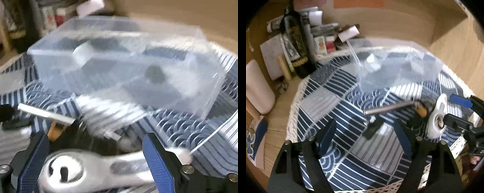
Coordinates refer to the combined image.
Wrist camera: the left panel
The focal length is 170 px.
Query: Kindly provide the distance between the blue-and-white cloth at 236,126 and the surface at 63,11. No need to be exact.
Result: 0.41 meters
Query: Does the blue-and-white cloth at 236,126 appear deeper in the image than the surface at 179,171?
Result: yes
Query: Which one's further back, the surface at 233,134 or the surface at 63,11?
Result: the surface at 63,11
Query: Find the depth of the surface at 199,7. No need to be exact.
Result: 0.33 meters
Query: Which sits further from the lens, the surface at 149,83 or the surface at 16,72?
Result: the surface at 16,72
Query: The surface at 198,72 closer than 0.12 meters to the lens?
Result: no
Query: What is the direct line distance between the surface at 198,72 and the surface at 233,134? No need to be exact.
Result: 0.11 meters
